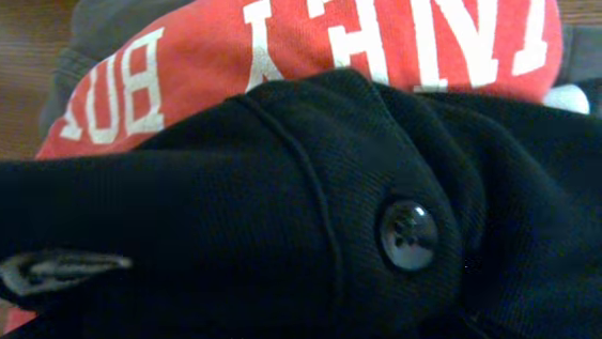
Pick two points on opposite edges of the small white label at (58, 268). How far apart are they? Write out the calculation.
Real size: about 2.5 cm
Opposite edges: (1, 278), (127, 257)
Size in pixels = sqrt((127 - 1)^2 + (278 - 257)^2) = 128 px
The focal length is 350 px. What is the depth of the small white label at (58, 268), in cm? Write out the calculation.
Depth = focal length * real size / size in pixels = 350 * 2.5 / 128 = 6.8 cm
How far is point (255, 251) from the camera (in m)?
0.07
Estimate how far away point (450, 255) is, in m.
0.07
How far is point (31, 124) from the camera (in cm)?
25.7
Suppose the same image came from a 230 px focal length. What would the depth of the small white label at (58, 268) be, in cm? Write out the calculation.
Depth = focal length * real size / size in pixels = 230 * 2.5 / 128 = 4.5 cm
